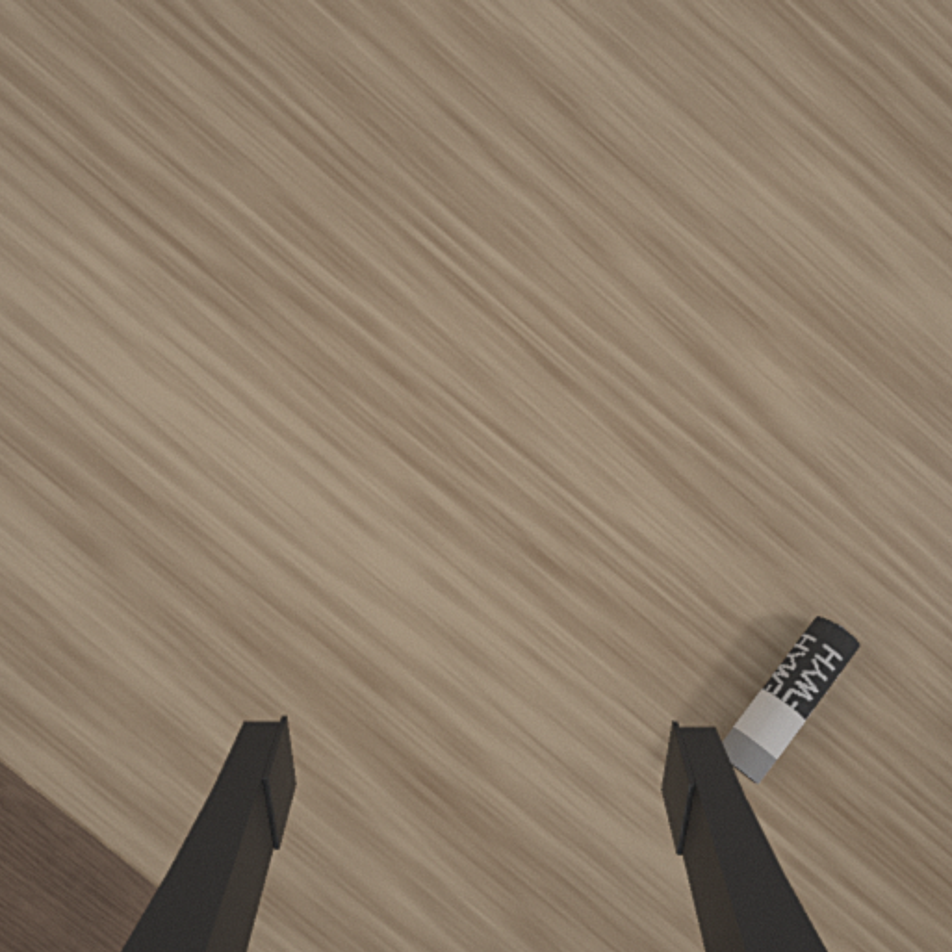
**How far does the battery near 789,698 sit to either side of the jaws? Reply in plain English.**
Seen from the wrist camera, the battery near 789,698 is offset from the fingertips by 87 mm to the right.

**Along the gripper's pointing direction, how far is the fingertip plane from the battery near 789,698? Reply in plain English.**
Moving straight along its axis, the tool tip reaches the level of the battery near 789,698 after 69 mm.

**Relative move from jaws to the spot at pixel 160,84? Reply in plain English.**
The arm brings its fingertips to the spot at pixel 160,84 by translating the gripper 92 mm to the left, 102 mm up and 153 mm forward.

